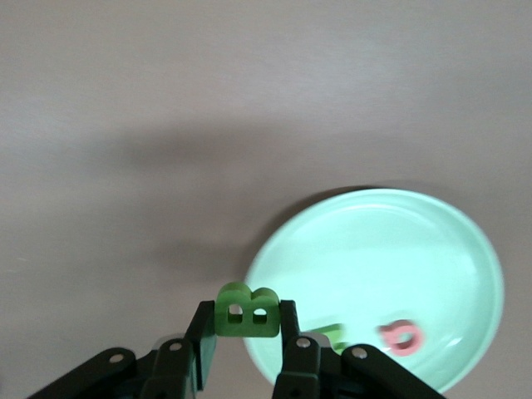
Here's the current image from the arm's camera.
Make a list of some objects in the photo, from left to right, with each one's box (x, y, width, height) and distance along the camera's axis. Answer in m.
- light green plastic piece: [214, 282, 66, 55], 0.161 m
- mint green plate: [245, 189, 259, 203], 0.261 m
- light green plastic piece: [311, 323, 40, 32], 0.271 m

